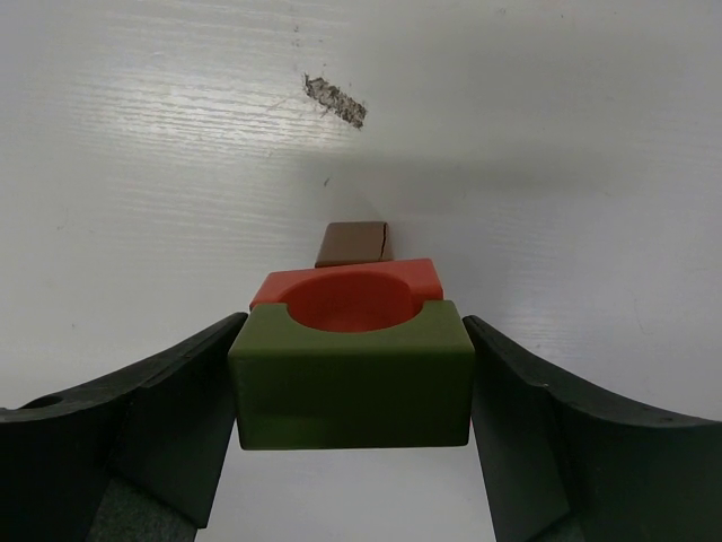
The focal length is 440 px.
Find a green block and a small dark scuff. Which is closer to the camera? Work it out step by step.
Green block: pixel (385, 388), depth ≈ 10.7 cm
Small dark scuff: pixel (336, 102), depth ≈ 19.8 cm
Comparison: 10.7 < 19.8
Answer: green block
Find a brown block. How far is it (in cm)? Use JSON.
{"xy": [350, 243], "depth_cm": 18.3}
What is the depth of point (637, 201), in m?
0.213
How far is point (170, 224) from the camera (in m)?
0.216
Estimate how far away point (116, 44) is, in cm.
18.9
